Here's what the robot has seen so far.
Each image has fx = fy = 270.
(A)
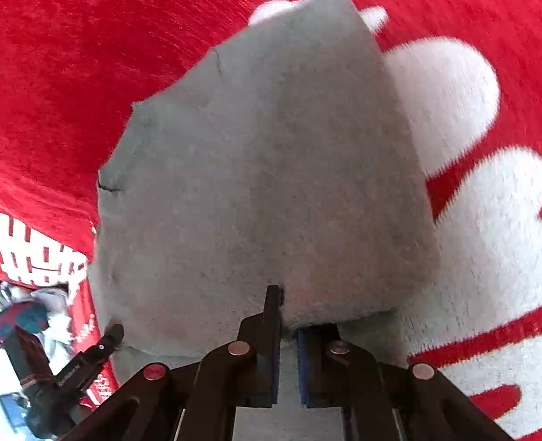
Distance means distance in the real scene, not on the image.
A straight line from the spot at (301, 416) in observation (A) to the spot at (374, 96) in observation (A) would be 15.3 centimetres long.
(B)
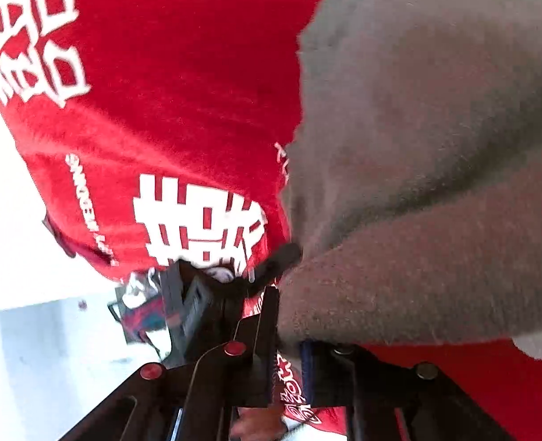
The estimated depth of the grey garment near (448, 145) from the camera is 10.5 centimetres.
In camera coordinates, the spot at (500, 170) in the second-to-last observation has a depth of 6.9 centimetres.
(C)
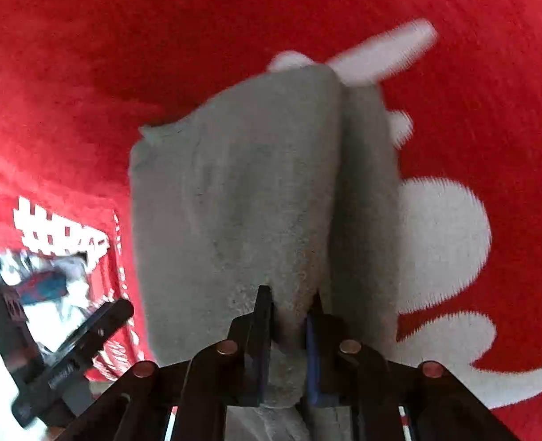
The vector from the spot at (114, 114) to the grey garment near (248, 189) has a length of 21.8 centimetres.
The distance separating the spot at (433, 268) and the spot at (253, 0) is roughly 22.5 centimetres.
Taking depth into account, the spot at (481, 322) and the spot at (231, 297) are 14.9 centimetres apart.
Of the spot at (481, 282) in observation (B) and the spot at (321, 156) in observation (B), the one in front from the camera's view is the spot at (481, 282) in observation (B).
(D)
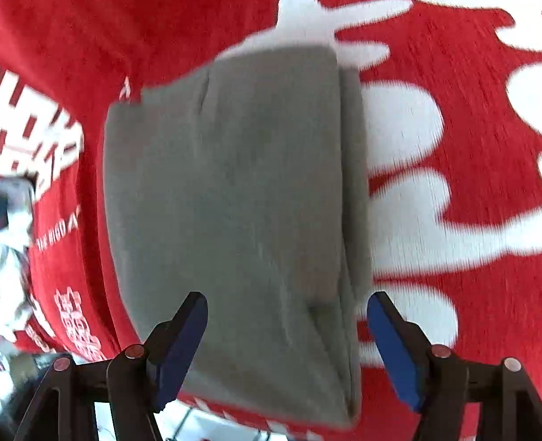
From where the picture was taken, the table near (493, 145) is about 12.9 centimetres away.
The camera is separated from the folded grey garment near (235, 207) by 16.6 centimetres.
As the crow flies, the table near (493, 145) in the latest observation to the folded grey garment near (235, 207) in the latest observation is 17.5 centimetres.
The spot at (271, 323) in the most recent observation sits 15.5 centimetres from the camera.
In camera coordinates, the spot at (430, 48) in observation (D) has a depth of 14.5 centimetres.
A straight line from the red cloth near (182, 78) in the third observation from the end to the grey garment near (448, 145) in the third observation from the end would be 27.7 centimetres long.
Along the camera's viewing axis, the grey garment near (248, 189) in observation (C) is 15.5 centimetres out.
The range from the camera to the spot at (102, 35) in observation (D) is 21.4 centimetres.
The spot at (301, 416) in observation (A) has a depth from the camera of 11.4 centimetres.
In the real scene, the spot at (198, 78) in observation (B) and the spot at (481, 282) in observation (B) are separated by 30.9 centimetres, point to point.
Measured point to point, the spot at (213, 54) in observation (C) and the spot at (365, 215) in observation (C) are 19.0 centimetres apart.
